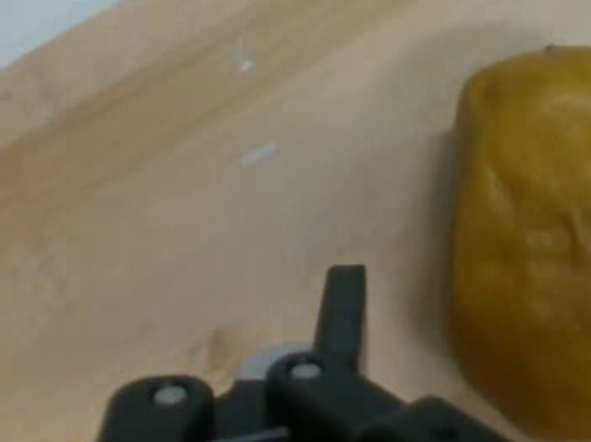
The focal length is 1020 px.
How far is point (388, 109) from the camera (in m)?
0.287
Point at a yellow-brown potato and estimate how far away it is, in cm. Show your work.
Pixel: (563, 237)
Endpoints: (556, 441), (569, 48)
Span in pixels = √((569 - 556)² + (441 - 48)²) = 393 px
True span ≈ 9.4 cm
Depth = focal length × true span / span in pixels = 1020 × 9.4 / 393 = 24.4 cm
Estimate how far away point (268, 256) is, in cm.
27.6
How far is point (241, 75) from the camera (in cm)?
28.8
